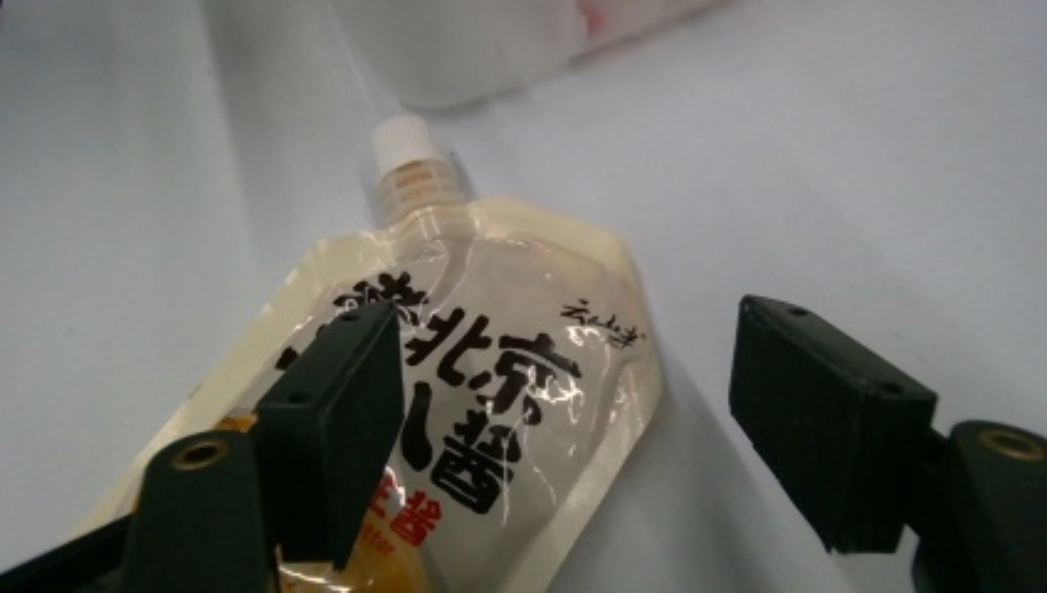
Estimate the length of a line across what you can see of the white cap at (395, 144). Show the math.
True size ≈ 1.5 cm
Edges: (373, 151), (430, 133)
Apparent size = √((430 − 373)² + (151 − 133)²) = 60 px
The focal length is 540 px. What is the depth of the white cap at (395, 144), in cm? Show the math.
Distance = focal length × true size ÷ apparent size = 540 × 1.5 ÷ 60 = 13.5 cm
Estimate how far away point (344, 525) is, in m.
0.066
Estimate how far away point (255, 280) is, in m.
0.145
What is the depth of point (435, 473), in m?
0.100
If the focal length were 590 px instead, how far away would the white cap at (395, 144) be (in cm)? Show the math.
Distance = focal length × true size ÷ apparent size = 590 × 1.5 ÷ 60 = 14.8 cm
